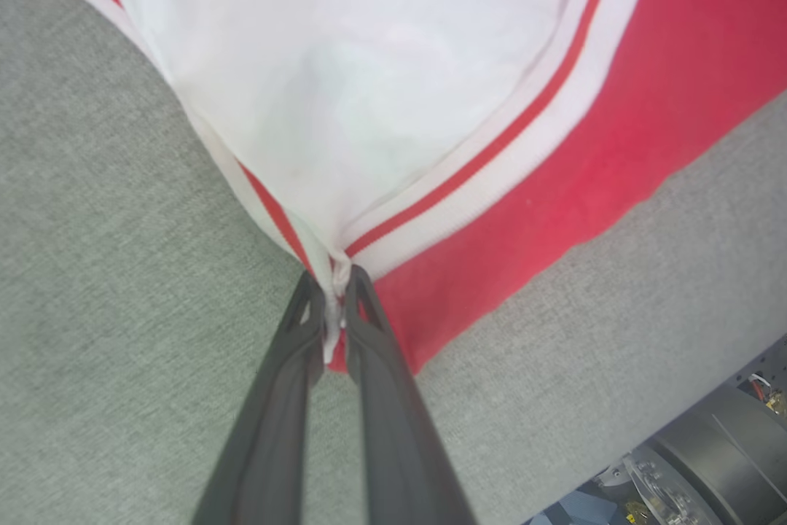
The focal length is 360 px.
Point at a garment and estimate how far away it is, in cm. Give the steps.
Pixel: (640, 77)
Edges: (454, 30), (454, 336)
Apparent span = 336 - 30 = 306 px
Real span: about 9.4 cm
Depth = focal length * real span / apparent span = 360 * 9.4 / 306 = 11.1 cm
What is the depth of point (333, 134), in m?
0.101
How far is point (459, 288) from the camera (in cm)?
11.7
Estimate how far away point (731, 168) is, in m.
0.123
